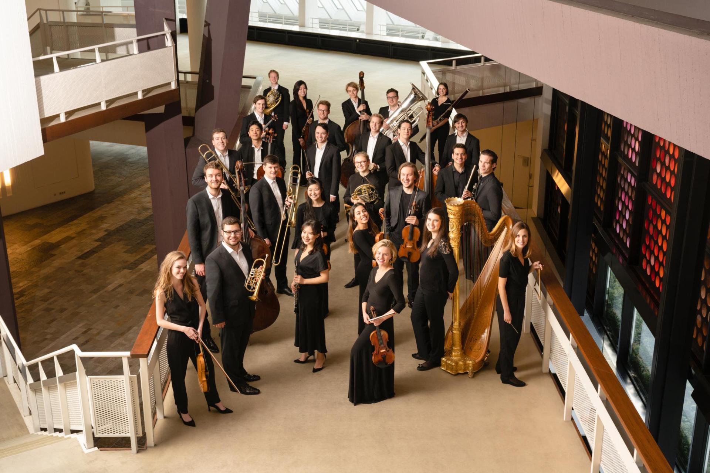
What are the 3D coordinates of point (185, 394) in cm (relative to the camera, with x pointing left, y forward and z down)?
(139, 603, 130)

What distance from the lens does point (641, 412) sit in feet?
31.7

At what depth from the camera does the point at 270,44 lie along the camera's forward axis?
2773cm

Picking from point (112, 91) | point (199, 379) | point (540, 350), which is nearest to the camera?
point (199, 379)

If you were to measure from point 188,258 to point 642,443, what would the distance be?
15.0 feet

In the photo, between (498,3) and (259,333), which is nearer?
(498,3)

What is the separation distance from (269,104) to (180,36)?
20.9m

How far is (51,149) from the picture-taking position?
60.4 feet

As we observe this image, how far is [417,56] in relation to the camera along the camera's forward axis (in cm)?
2453

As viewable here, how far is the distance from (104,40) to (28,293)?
5463mm

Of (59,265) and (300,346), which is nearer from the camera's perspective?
(300,346)

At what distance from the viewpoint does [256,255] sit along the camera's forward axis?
6.76 m

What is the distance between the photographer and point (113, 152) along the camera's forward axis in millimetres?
23062

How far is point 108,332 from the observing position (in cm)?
1420

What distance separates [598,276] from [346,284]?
4.59 meters

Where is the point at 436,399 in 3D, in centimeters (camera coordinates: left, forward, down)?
(-71, 646, 143)

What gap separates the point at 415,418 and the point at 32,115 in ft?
19.6

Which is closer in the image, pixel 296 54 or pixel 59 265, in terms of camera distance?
pixel 59 265

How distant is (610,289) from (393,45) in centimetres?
1599

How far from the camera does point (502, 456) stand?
19.1ft

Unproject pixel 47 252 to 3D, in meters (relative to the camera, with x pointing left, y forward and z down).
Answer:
(6.99, 16.73, 0.37)

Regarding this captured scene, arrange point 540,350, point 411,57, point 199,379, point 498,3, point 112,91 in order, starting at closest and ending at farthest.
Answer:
point 498,3 → point 199,379 → point 540,350 → point 112,91 → point 411,57

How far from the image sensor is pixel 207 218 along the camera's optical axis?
699cm
